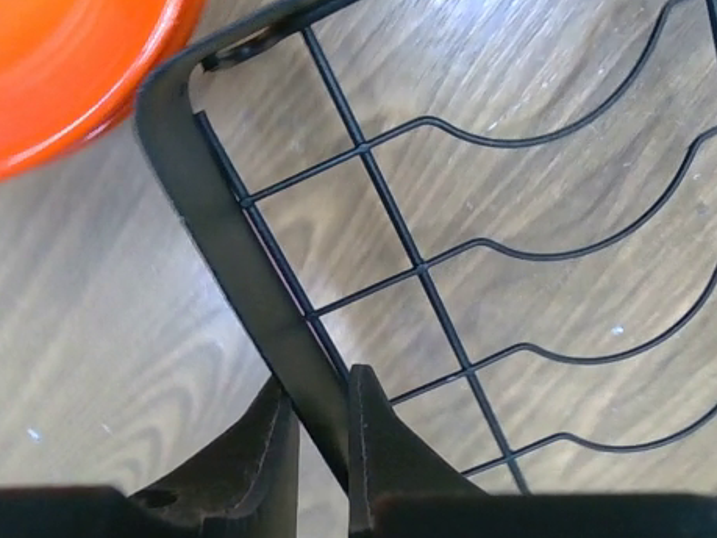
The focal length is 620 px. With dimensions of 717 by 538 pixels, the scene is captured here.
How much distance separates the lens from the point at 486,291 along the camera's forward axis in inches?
7.70

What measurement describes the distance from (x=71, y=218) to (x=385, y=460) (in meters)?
0.135

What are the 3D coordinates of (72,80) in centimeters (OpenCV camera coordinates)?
(-6.6, -4.4, 14.3)

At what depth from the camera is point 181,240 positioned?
0.602ft

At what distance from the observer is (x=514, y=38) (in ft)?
0.555

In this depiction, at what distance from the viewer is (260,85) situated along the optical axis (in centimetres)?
17.0

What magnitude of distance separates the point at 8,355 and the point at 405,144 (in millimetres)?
142

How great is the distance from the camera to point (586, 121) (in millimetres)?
178

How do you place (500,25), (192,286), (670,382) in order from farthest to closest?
1. (670,382)
2. (192,286)
3. (500,25)

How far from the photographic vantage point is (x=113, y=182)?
0.578ft

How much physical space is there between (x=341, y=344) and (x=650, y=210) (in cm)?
10.5

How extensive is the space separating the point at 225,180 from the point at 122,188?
0.105 ft

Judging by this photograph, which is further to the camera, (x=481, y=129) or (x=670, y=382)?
(x=670, y=382)

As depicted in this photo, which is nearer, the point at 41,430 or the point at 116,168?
the point at 116,168

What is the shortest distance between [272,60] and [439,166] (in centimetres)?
5.5

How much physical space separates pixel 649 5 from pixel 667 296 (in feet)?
0.293

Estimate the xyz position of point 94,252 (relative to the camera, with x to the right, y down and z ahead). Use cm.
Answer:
(-7.9, -0.5, 18.3)

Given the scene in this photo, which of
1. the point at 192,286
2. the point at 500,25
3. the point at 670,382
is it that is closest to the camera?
the point at 500,25

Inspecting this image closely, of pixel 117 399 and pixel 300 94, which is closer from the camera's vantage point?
pixel 300 94

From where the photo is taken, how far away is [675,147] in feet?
0.599

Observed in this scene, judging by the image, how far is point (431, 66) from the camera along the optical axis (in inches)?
6.71

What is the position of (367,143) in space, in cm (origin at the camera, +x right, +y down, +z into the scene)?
(0.3, -3.5, 17.4)

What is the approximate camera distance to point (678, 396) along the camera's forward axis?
0.215 meters
